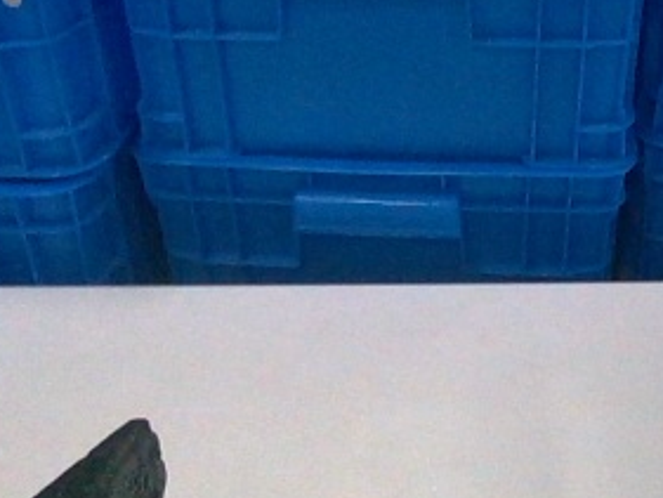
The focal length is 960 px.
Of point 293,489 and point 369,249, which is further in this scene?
point 369,249

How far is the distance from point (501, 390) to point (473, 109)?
0.174 m

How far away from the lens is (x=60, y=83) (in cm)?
55.9

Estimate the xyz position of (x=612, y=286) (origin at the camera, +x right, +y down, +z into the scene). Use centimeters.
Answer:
(16.7, 2.3, 55.3)

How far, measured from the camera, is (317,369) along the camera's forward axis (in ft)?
1.695

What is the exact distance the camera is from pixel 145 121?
23.81 inches

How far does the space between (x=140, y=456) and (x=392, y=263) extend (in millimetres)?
534

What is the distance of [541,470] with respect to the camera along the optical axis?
0.439 meters

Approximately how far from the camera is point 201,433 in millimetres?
485

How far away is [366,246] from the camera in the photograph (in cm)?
62.3

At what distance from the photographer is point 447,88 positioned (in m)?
0.559

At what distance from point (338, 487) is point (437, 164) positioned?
0.224m

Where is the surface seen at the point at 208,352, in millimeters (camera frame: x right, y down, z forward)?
(-65, 56, 537)

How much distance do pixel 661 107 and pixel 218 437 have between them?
0.337m

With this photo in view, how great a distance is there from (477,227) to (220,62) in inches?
7.36

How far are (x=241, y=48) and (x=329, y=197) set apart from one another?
10.4 cm

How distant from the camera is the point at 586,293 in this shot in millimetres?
549

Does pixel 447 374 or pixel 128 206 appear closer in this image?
pixel 447 374

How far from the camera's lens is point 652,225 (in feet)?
2.066

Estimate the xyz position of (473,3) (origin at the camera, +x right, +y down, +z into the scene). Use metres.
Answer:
(0.079, -0.138, 0.526)

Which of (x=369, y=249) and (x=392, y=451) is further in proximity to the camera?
(x=369, y=249)
